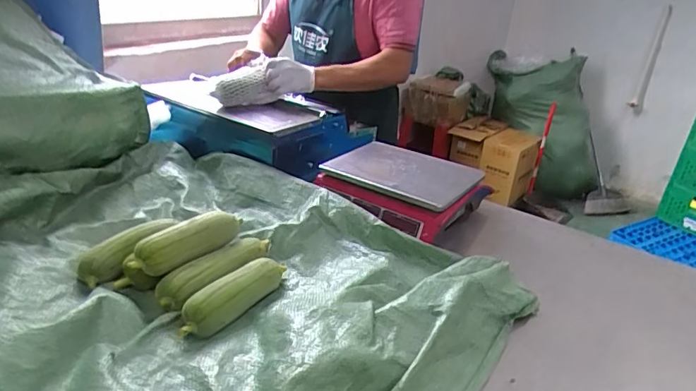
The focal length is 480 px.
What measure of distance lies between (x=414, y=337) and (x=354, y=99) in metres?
0.849

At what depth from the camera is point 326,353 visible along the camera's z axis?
587mm

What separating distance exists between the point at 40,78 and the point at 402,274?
2.757ft

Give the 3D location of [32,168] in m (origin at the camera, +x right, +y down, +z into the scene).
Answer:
(-0.609, -0.052, 0.924)

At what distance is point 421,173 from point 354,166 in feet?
0.481

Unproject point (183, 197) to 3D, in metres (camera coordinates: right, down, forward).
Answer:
(-0.356, 0.005, 1.039)

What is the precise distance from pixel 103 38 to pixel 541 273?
145.4cm

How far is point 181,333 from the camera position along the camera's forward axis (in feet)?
2.237

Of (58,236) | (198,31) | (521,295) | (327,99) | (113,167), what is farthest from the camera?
(198,31)

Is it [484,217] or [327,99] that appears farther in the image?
[327,99]

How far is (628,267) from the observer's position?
0.901 meters

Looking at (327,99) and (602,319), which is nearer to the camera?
(602,319)

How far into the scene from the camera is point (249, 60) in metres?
1.237

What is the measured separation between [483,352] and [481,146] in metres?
2.118

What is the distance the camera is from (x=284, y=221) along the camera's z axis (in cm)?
94.7

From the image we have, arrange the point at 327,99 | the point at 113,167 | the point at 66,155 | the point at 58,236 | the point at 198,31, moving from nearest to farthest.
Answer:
the point at 58,236, the point at 66,155, the point at 113,167, the point at 327,99, the point at 198,31

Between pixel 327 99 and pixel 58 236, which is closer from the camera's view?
pixel 58 236

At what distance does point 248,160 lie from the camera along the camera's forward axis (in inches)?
43.28

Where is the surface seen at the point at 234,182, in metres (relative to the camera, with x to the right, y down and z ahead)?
(-0.259, -0.030, 1.089)

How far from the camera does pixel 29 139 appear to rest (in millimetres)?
923

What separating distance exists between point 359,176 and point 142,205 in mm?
472

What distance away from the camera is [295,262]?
2.883ft

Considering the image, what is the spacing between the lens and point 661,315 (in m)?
0.806
